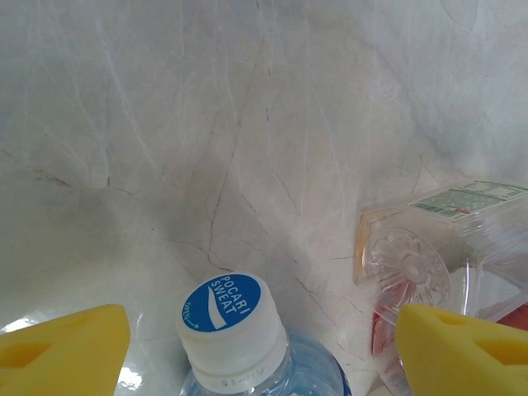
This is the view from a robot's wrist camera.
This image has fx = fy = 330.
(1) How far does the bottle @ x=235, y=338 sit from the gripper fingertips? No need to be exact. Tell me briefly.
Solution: The straight-line distance between the gripper tips and the bottle @ x=235, y=338 is 1 cm.
